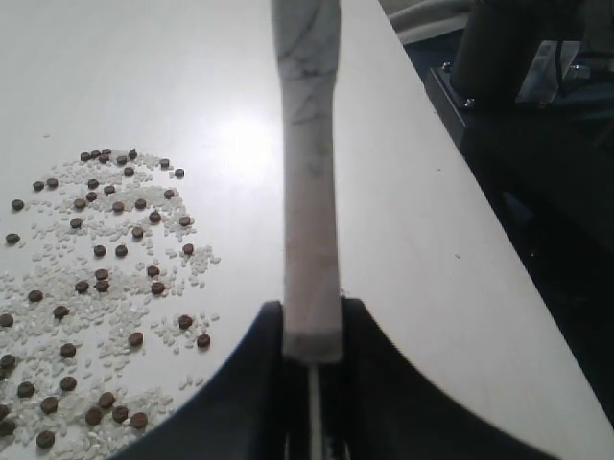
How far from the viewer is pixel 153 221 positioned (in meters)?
0.338

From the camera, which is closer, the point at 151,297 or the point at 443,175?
the point at 151,297

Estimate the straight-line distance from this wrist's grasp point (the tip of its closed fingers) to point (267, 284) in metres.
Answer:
0.187

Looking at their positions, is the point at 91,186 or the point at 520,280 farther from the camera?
the point at 91,186

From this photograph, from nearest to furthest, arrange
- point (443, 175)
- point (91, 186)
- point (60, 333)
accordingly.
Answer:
point (60, 333) → point (91, 186) → point (443, 175)

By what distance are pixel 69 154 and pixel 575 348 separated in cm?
39.1

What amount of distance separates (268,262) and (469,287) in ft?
0.440

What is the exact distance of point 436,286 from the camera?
1.020 ft

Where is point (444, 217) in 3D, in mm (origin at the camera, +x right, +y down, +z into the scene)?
(106, 7, 360)

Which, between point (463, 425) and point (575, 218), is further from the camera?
point (575, 218)

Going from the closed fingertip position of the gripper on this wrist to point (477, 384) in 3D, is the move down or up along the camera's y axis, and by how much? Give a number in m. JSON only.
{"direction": "down", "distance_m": 0.066}

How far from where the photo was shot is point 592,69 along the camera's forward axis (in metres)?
0.443

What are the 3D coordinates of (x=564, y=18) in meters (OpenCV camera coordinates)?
(0.207, -0.152, 0.381)

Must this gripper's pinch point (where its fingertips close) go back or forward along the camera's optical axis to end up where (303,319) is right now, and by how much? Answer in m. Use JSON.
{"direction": "back", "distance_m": 0.036}

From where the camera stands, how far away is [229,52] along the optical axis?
1.765 feet

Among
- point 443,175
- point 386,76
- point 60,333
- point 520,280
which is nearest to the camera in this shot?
point 60,333

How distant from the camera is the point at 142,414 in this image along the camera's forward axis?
23.9 cm

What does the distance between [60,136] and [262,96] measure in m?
0.186

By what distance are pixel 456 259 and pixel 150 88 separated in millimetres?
333

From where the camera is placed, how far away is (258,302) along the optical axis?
0.963 feet

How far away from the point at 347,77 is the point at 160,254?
300 millimetres

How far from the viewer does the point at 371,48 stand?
570 millimetres

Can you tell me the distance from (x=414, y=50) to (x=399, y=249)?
65.4 centimetres

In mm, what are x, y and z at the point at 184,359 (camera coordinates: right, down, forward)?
(-67, 84, 264)

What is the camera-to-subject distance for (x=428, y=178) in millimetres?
393

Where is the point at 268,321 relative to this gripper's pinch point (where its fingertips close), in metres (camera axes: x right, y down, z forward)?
(-0.010, -0.007, -0.017)

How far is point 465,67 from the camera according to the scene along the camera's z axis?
431 millimetres
